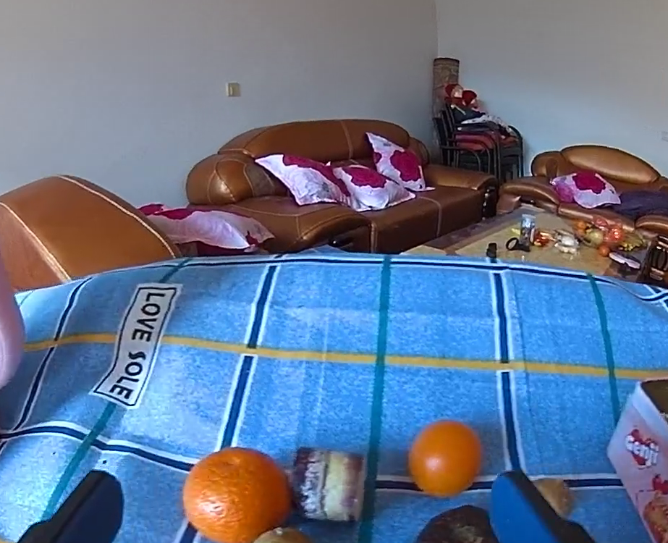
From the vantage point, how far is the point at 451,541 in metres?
0.14

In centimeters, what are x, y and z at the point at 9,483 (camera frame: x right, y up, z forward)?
(-18.4, -11.2, 17.9)

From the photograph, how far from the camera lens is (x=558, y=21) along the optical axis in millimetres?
3327

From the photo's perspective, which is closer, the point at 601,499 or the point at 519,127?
the point at 601,499

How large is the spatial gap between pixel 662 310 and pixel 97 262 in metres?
0.96

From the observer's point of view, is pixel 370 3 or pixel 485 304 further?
pixel 370 3

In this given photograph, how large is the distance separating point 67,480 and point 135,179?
2283 mm

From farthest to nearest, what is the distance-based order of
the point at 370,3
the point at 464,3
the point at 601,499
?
the point at 464,3 > the point at 370,3 > the point at 601,499

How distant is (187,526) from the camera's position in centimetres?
17.0

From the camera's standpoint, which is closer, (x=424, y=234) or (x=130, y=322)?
(x=130, y=322)

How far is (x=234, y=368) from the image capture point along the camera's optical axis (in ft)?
0.84

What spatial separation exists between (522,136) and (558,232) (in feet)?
8.16

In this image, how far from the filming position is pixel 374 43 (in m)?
3.43

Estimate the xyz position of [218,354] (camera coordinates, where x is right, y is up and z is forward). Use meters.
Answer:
(-0.071, -0.050, 0.262)

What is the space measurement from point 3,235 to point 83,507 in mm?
1249

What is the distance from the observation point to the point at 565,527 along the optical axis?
0.234ft

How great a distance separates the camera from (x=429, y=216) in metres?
2.56

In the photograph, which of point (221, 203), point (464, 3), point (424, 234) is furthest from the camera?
point (464, 3)

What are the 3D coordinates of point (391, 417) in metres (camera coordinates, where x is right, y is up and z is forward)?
(0.033, -0.080, 0.236)

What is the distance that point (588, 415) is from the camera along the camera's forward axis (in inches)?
9.14

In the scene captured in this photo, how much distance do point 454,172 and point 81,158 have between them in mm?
2627

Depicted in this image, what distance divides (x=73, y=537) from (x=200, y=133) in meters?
2.62

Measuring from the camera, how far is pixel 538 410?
9.32 inches
